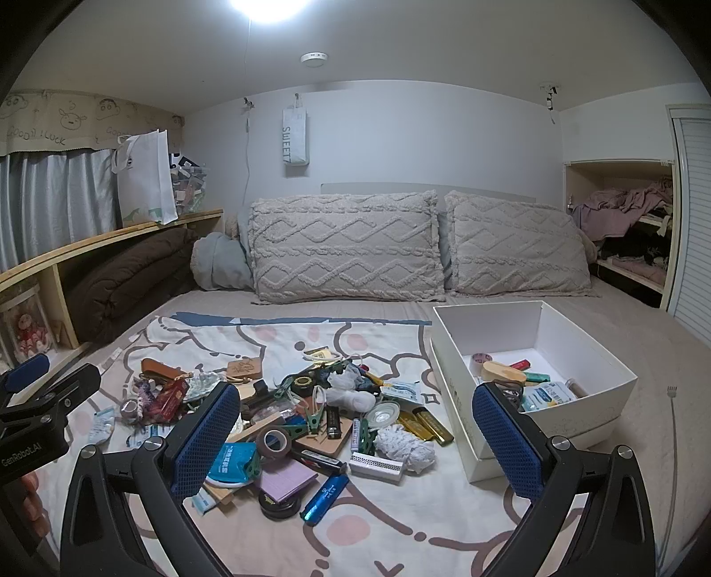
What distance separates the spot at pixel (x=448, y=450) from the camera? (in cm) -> Roughly 32.4 centimeters
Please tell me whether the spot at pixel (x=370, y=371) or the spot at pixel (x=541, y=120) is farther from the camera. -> The spot at pixel (x=541, y=120)
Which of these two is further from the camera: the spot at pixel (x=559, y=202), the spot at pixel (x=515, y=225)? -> The spot at pixel (x=559, y=202)
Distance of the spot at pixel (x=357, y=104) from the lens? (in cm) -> Roughly 109.0 centimeters
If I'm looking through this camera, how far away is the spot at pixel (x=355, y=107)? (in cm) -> Roughly 109.7 centimeters
